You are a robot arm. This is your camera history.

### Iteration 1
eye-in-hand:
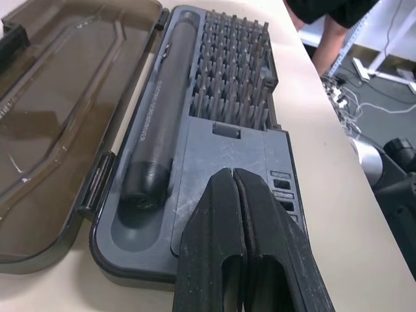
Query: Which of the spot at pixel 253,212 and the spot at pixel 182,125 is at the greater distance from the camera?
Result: It's the spot at pixel 182,125.
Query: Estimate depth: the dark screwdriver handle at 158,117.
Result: 11.2 centimetres or so.
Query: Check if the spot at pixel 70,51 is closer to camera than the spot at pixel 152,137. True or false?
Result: false

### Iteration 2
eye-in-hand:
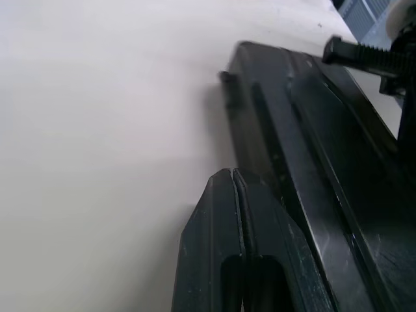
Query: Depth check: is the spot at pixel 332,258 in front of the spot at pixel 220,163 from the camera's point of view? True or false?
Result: true
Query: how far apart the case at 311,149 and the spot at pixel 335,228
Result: Close to 3.4 centimetres.
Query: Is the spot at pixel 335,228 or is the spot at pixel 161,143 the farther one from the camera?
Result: The spot at pixel 161,143, I'd say.
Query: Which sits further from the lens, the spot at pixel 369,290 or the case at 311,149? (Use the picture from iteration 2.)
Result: Looks like the case at 311,149.
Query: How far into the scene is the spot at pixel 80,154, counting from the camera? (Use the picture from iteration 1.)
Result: It's 10.8 centimetres away.
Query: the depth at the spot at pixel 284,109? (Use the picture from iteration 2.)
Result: Approximately 11.6 centimetres.
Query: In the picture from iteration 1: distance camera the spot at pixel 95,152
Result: I'd say 10.8 centimetres.
